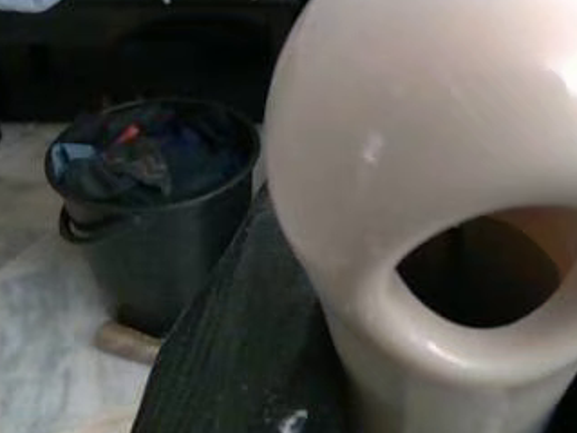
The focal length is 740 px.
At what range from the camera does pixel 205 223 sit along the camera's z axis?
980 millimetres

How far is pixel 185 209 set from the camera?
94.2 centimetres

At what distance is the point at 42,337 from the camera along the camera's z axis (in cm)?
111.5

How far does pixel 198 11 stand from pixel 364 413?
0.981 metres

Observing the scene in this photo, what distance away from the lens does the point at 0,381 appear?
1058mm

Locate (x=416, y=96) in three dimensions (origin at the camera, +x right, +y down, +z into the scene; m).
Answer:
(0.010, -0.010, 0.058)

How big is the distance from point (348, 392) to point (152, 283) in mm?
978

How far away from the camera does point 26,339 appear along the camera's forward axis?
43.82 inches

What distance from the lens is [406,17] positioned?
59mm

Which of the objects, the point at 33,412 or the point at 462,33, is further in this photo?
the point at 33,412

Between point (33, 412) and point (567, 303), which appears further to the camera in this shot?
point (33, 412)

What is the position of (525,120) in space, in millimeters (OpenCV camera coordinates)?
(19, -7, 57)

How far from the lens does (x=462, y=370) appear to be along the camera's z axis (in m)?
0.059

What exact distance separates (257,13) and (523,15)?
984mm

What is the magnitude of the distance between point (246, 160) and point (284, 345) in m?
0.961

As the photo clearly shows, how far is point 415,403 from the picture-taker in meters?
0.062

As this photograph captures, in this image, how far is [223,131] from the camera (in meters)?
1.084

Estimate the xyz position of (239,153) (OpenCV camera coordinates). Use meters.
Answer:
(-0.067, -0.089, 1.050)

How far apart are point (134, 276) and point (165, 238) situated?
8.4cm
